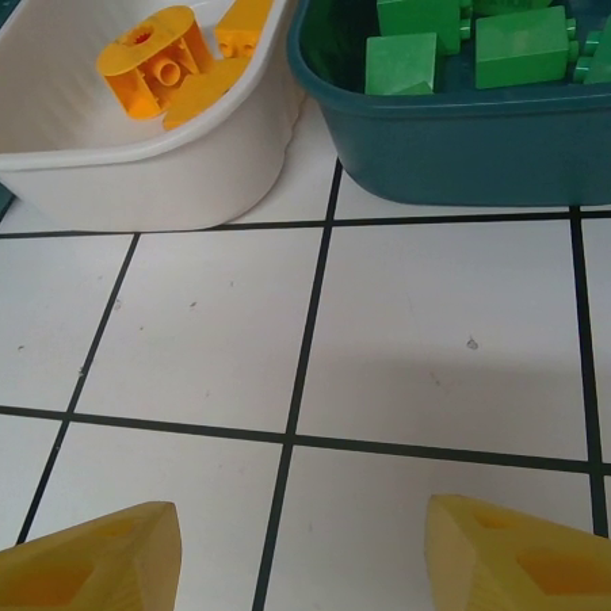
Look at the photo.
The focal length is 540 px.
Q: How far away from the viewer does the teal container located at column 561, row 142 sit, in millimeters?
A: That's 173 millimeters.
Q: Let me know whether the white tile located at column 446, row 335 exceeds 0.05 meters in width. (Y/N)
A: Y
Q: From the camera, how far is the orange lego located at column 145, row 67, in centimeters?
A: 29.3 centimeters.
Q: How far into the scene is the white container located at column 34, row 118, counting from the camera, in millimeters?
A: 291 millimeters or so.
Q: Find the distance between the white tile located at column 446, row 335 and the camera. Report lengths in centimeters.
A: I'd say 19.8 centimeters.
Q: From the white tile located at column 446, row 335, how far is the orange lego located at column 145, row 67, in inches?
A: Estimated: 8.7 inches.
